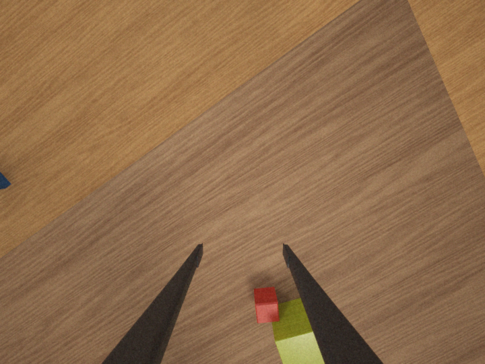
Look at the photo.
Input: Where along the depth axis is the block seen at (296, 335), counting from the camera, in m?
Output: ~0.219 meters
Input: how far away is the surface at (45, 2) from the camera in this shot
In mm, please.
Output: ~914 millimeters
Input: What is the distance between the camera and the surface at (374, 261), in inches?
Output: ~10.1 inches
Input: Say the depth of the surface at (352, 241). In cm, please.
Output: ~25.0 centimeters
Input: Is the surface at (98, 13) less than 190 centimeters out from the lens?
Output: yes
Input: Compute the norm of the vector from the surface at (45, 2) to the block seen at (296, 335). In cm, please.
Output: ~161.6 centimeters
